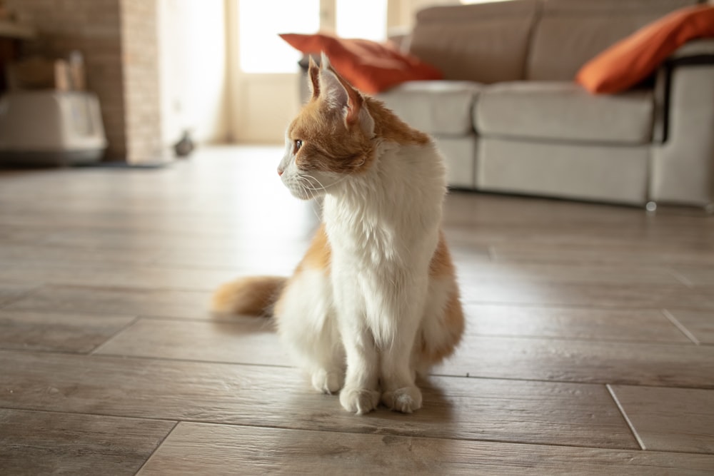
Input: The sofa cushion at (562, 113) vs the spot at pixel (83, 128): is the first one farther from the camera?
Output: nope
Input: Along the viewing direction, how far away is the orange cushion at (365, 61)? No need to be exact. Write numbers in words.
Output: three hundred forty-eight centimetres
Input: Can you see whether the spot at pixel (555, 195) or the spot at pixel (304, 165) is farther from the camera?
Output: the spot at pixel (555, 195)
